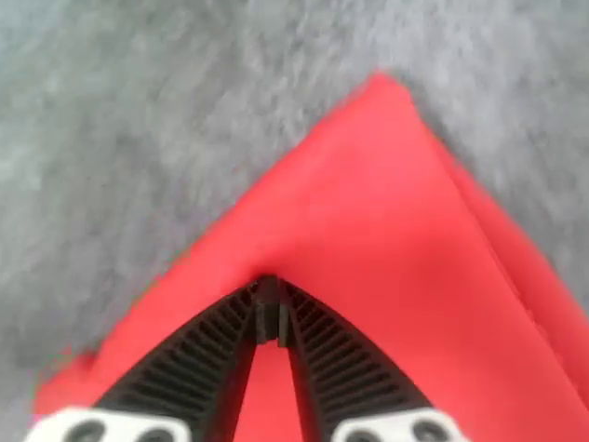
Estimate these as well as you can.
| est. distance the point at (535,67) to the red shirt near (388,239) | 63 millimeters. |
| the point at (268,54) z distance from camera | 116 millimeters. |
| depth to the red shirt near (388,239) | 128 millimeters. |
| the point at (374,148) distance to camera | 118 millimeters. |
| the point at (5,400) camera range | 159 millimeters. |
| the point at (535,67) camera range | 117 millimeters. |
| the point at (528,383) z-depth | 143 millimeters. |
